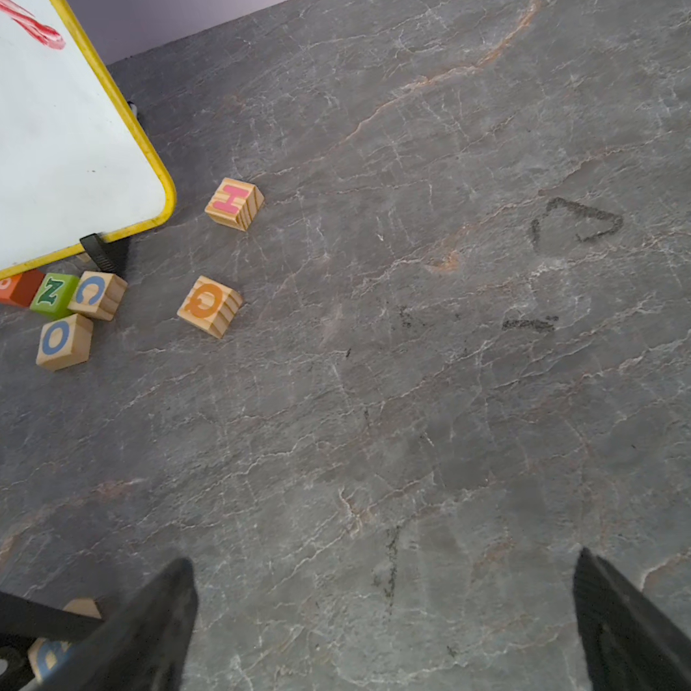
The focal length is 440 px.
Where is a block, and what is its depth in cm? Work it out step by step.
Pixel: (213, 302)
Endpoints: (189, 293), (232, 317)
Apparent size = sqrt((232 - 189)**2 + (317 - 293)**2) = 49 px
Actual size ~ 3.2 cm
Distance = focal length * actual size / apparent size = 440 * 3.2 / 49 = 28.7 cm
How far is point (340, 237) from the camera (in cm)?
29.3
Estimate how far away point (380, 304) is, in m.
0.266
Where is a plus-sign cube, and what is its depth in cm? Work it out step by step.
Pixel: (234, 204)
Endpoints: (223, 223), (248, 183)
Apparent size = sqrt((248 - 223)**2 + (223 - 183)**2) = 47 px
Actual size ~ 3.3 cm
Distance = focal length * actual size / apparent size = 440 * 3.3 / 47 = 30.9 cm
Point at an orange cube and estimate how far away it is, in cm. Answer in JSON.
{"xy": [13, 291], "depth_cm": 33.6}
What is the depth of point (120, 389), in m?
0.292
